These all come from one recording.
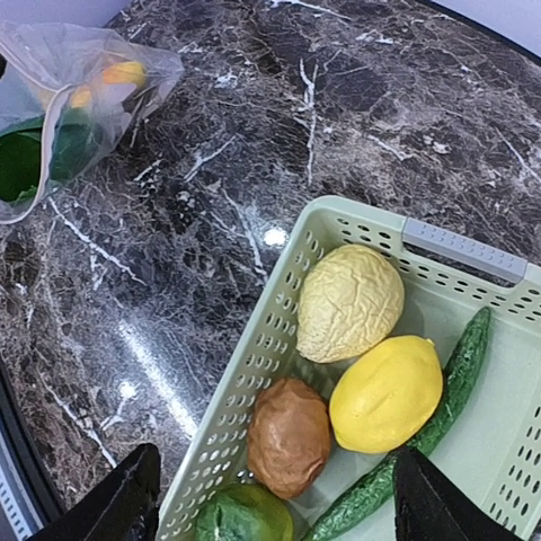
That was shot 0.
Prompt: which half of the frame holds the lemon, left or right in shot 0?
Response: right

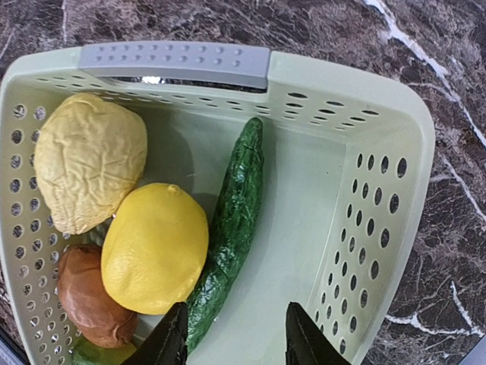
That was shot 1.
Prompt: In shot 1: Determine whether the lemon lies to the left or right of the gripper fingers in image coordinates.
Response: left

